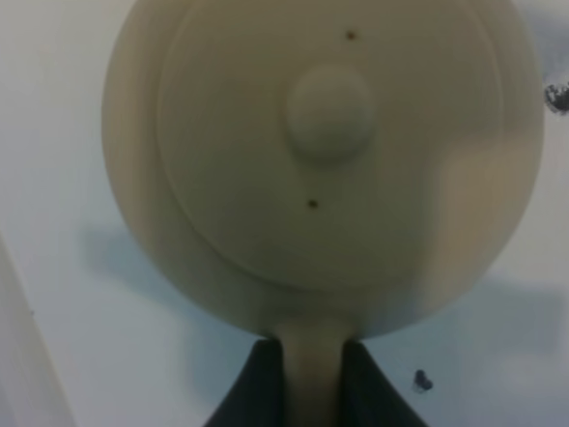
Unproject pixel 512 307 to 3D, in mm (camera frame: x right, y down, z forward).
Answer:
(79, 33, 204)

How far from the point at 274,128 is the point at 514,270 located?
0.133m

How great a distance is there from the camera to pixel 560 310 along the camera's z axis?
19.8 centimetres

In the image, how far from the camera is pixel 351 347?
11.6cm

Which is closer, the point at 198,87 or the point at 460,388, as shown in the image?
the point at 198,87

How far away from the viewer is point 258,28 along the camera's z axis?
9.6 cm

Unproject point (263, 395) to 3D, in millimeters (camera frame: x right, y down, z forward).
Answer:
(-3, 30, 96)

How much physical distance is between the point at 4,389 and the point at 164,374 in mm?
103

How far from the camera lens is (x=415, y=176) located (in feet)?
0.325

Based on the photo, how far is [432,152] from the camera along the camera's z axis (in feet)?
0.324

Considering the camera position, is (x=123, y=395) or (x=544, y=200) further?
(x=123, y=395)

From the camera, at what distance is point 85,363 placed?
30.1 centimetres

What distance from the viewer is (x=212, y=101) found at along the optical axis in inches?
3.86

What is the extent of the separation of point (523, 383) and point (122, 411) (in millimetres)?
197

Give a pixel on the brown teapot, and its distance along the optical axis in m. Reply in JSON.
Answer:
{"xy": [330, 147], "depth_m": 0.096}

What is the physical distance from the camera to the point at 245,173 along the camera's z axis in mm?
99

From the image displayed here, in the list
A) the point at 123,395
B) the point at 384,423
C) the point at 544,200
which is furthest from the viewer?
the point at 123,395
